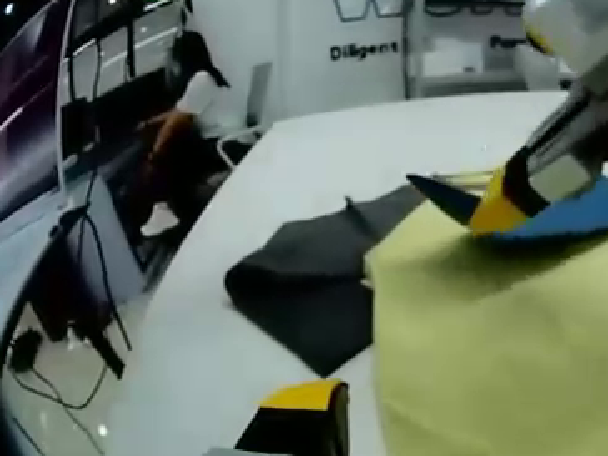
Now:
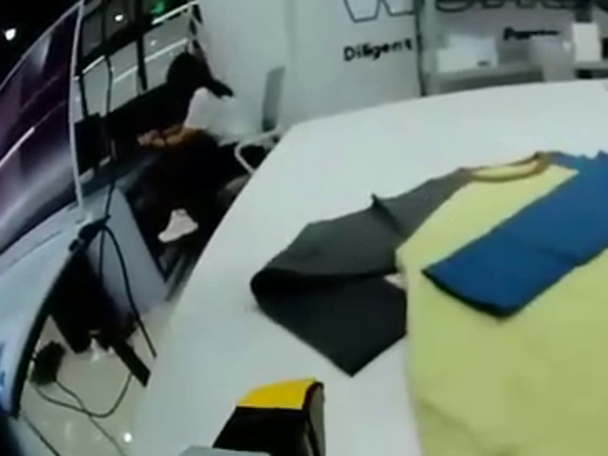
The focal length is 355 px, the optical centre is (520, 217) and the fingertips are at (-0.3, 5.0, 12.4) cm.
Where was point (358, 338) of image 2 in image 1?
[331, 340]
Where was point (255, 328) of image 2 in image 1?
[229, 325]
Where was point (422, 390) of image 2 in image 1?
[389, 394]
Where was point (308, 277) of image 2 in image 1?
[283, 276]
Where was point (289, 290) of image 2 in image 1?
[263, 289]
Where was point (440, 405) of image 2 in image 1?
[408, 410]
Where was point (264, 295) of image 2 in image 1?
[238, 292]
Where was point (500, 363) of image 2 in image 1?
[468, 370]
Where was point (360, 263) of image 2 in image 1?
[333, 265]
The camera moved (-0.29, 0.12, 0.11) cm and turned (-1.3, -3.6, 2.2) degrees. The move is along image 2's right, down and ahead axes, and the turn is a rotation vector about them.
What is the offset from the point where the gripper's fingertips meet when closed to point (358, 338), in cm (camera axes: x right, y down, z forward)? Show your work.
Same point in image 1: (331, 340)
Lens distortion: too large to triangulate
Depth ≈ 23.0 cm
Right of the camera ≈ -11.9 cm
Down from the camera ≈ 8.9 cm
Offset = (right, down, depth) - fingertips = (-11.9, 8.9, 23.0) - (-0.3, 5.0, 12.4) = (-11.6, 3.9, 10.6) cm
Between the fingers? no
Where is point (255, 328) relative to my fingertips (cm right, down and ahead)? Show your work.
Same point in image 1: (229, 325)
Lens distortion: too large to triangulate
Depth ≈ 22.9 cm
Right of the camera ≈ -22.6 cm
Down from the camera ≈ 9.5 cm
Offset = (right, down, depth) - fingertips = (-22.6, 9.5, 22.9) - (-0.3, 5.0, 12.4) = (-22.3, 4.5, 10.5) cm
Between the fingers? no
